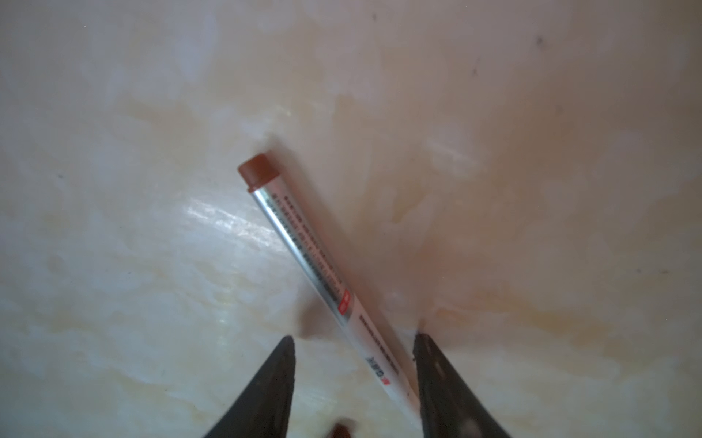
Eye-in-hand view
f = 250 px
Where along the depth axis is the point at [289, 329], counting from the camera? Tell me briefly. I'd estimate 103 mm.
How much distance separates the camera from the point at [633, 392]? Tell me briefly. I'd estimate 100 mm.
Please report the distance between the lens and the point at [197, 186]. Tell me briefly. 83 mm, roughly.
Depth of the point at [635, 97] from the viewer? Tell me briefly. Roughly 64 mm from the viewpoint.
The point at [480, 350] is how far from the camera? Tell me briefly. Around 98 mm.
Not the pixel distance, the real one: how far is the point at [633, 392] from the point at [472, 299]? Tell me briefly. It comes to 82 mm.
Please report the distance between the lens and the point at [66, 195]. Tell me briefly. I'd estimate 88 mm.
